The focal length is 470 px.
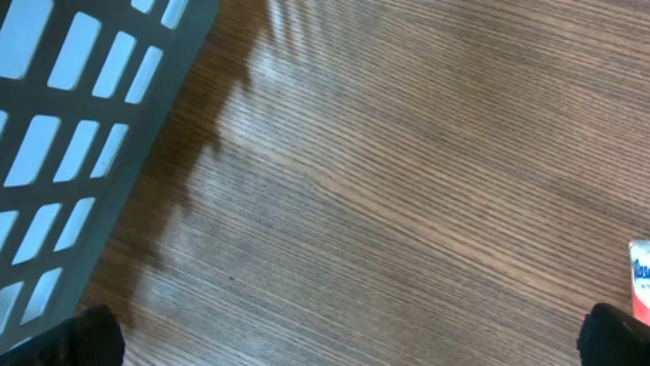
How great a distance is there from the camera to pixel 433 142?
228 millimetres

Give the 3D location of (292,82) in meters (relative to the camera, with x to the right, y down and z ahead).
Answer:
(-0.017, -0.053, 0.245)

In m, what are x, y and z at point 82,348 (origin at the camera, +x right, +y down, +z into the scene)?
(-0.043, 0.029, 0.086)

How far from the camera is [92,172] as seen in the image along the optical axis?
204 mm

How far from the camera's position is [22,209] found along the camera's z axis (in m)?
0.17

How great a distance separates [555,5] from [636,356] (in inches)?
7.51

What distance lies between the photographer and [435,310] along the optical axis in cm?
22.9

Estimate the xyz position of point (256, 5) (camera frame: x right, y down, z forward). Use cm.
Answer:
(-3.7, -9.6, 24.9)

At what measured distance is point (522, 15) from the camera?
218 mm

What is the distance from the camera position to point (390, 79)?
23.3 cm

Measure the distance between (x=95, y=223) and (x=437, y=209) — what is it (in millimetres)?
169

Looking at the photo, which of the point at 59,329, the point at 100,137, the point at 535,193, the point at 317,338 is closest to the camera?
the point at 59,329

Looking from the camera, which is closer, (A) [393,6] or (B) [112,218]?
(A) [393,6]

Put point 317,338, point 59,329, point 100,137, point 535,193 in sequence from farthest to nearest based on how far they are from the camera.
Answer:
point 317,338, point 535,193, point 100,137, point 59,329

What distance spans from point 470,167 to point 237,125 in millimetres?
124

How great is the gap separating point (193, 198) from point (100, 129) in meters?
0.07

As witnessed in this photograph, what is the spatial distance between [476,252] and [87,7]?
0.625ft

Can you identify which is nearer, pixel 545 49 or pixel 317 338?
pixel 545 49

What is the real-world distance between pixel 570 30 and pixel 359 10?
104mm

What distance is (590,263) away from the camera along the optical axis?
21.2 centimetres

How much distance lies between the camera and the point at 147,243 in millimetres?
264

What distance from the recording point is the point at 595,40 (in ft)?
0.69

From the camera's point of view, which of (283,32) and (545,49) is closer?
(545,49)
